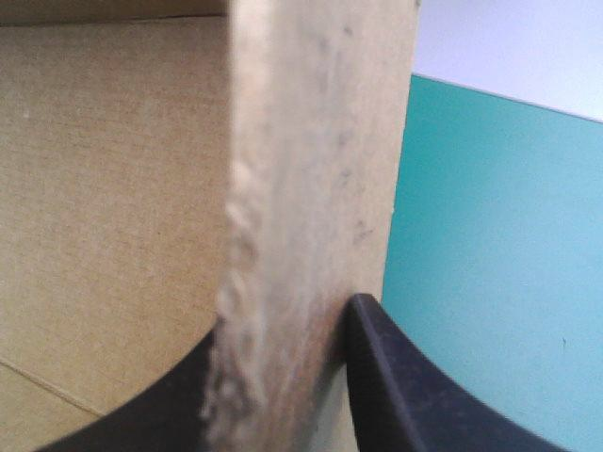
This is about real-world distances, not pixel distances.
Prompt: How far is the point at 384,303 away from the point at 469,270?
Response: 8.1 centimeters.

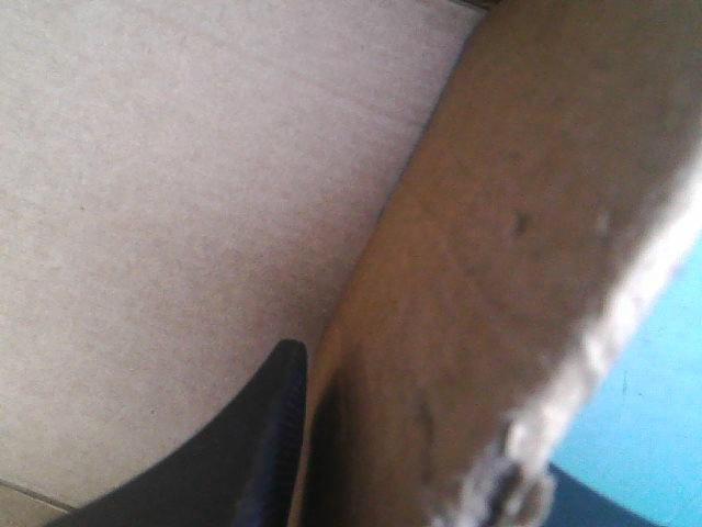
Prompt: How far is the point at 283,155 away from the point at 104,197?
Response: 5.3 centimeters.

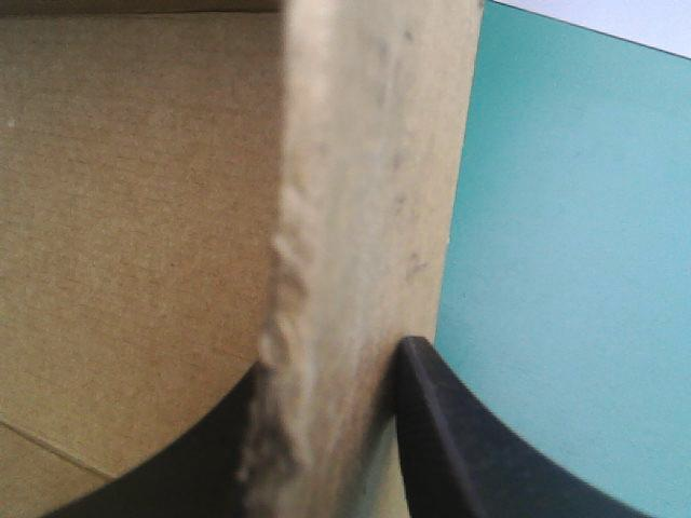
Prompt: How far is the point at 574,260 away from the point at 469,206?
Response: 8.2 centimeters.

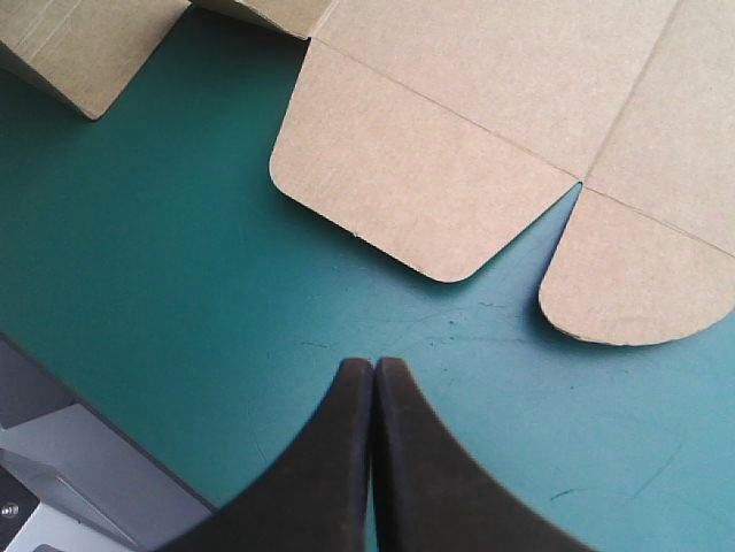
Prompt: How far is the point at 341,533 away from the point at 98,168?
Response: 34.1 centimeters.

